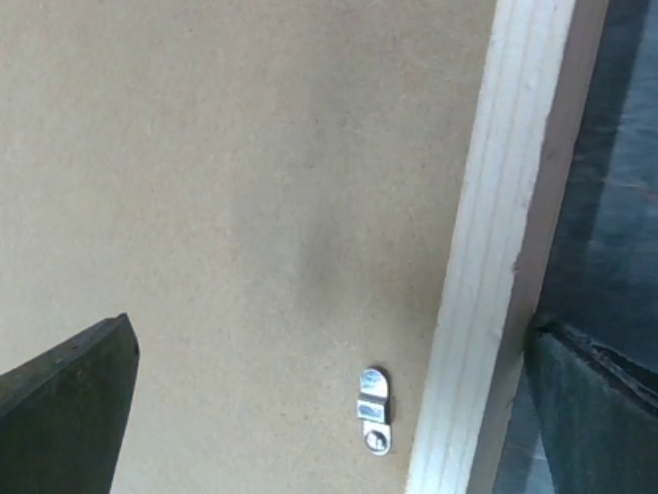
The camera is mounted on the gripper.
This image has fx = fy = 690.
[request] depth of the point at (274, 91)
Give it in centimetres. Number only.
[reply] 18.0
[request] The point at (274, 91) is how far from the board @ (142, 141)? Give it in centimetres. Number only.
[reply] 5.5
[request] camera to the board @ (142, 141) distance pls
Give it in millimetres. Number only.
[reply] 213
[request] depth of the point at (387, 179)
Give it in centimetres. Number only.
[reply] 16.4
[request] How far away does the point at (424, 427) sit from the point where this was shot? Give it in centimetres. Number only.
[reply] 15.6
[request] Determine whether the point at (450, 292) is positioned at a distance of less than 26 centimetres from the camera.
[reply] Yes.
